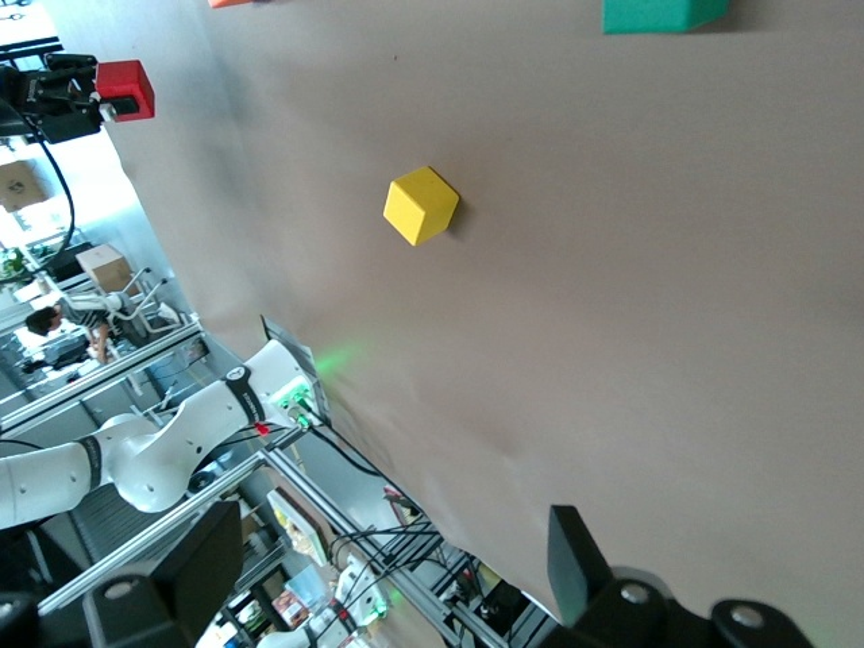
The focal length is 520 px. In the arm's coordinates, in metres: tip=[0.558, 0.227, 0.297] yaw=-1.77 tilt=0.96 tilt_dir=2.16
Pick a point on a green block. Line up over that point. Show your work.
Green block: pixel (618, 20)
Where the gripper would land: (752, 191)
Offset right in the image ≈ -0.087 m
Offset up in the image ≈ 0.088 m
Image right, in the arm's axes = (cos(yaw), sin(yaw)) = (cos(-1.77), sin(-1.77)) = (-0.198, -0.980)
Image up, in the arm's axes = (-sin(yaw), cos(yaw)) = (0.980, -0.198)
Move = offset right × image right + offset up × image up = -0.087 × (-0.198, -0.980) + 0.088 × (0.980, -0.198) = (0.103, 0.068) m
Target = tip + move = (0.558, 0.227) + (0.103, 0.068) = (0.661, 0.295) m
Distance to move = √(0.103² + 0.068²) = 0.123 m
Lined up already (within 0.02 m)? 0.123 ≥ 0.02, so no
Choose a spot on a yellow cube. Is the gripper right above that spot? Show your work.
Yellow cube: pixel (421, 201)
Where the gripper would land: (752, 191)
Offset right in the image ≈ -0.255 m
Offset up in the image ≈ -0.090 m
Image right, in the arm's axes = (cos(yaw), sin(yaw)) = (cos(-1.77), sin(-1.77)) = (-0.198, -0.980)
Image up, in the arm's axes = (-sin(yaw), cos(yaw)) = (0.980, -0.198)
Move = offset right × image right + offset up × image up = -0.255 × (-0.198, -0.980) + (-0.090) × (0.980, -0.198) = (-0.038, 0.268) m
Target = tip + move = (0.558, 0.227) + (-0.038, 0.268) = (0.520, 0.495) m
Distance to move = √((-0.038)² + 0.268²) = 0.271 m
Lined up (within 0.02 m)? 0.271 ≥ 0.02, so no
